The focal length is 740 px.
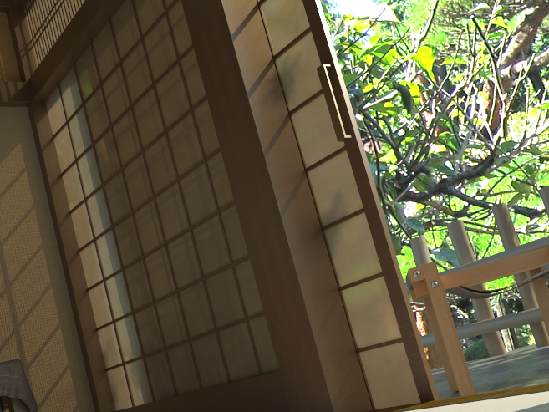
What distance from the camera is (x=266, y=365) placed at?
316 centimetres

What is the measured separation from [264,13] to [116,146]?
129cm

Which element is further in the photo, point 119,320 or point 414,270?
point 119,320

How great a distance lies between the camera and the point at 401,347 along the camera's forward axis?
2709mm

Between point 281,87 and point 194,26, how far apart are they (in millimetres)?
475

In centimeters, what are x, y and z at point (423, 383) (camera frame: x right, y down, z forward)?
(53, 63, 263)

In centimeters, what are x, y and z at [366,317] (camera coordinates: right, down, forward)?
(35, 43, 283)

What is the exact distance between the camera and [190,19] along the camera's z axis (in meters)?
3.23

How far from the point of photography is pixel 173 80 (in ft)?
11.6

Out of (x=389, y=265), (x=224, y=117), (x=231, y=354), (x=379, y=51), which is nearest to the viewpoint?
(x=389, y=265)

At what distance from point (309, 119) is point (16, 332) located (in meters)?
2.31

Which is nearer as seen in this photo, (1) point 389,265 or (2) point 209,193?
(1) point 389,265

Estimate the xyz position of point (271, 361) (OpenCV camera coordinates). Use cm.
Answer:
(-1, 66, 313)

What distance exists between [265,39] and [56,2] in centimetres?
192

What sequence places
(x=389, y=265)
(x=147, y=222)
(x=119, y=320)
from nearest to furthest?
(x=389, y=265), (x=147, y=222), (x=119, y=320)

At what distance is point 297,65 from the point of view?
9.93 ft

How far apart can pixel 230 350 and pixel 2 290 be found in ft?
5.42

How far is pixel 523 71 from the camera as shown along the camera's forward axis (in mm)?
8370

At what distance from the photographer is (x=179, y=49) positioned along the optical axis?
3.48m

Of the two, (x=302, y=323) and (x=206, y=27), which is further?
(x=206, y=27)

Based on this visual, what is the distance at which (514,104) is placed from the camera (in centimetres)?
840

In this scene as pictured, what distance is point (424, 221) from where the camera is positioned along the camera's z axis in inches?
343

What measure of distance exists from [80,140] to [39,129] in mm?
434
